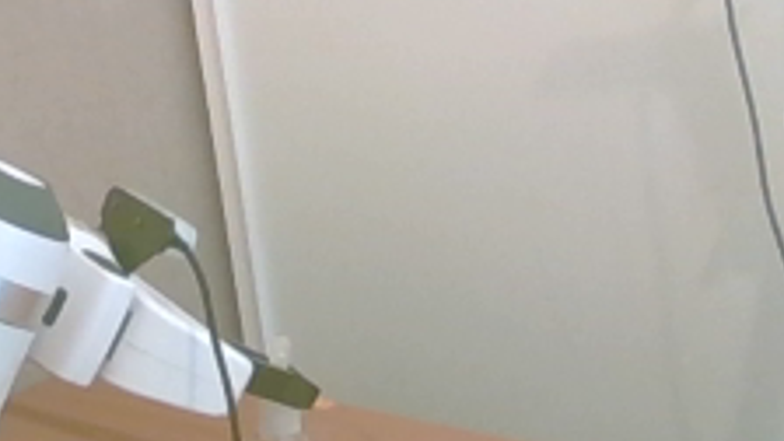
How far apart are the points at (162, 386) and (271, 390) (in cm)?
13.5
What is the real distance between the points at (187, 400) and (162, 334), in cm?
4.0
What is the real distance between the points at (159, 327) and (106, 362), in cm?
3.5
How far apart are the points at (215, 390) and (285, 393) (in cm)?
12.6
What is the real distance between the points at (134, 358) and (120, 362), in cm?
0.8
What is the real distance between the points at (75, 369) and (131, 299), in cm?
4.7
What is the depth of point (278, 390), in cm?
87.7
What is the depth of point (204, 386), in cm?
76.0
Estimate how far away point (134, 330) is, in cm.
74.9
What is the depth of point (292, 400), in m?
0.89
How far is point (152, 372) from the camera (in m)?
0.75
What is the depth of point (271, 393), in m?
0.88
